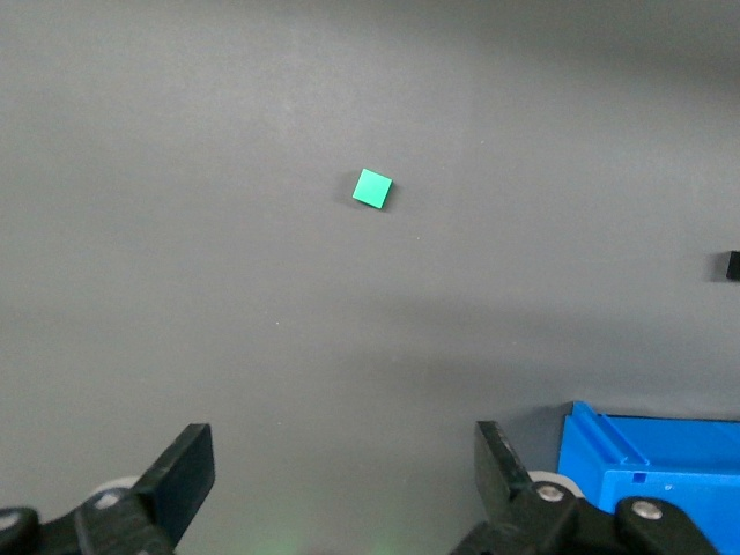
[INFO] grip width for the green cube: 37 millimetres
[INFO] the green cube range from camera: 523 millimetres
